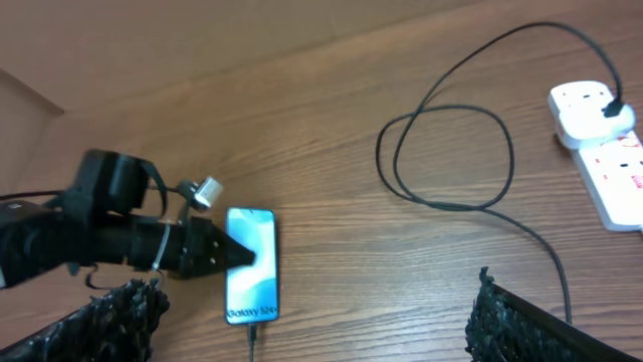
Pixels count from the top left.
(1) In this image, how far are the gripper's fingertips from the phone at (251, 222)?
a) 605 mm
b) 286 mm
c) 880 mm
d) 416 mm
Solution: d
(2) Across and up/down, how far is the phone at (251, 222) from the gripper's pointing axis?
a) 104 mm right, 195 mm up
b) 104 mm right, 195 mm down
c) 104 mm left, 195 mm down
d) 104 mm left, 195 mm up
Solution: c
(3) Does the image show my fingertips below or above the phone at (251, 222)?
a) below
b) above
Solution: a
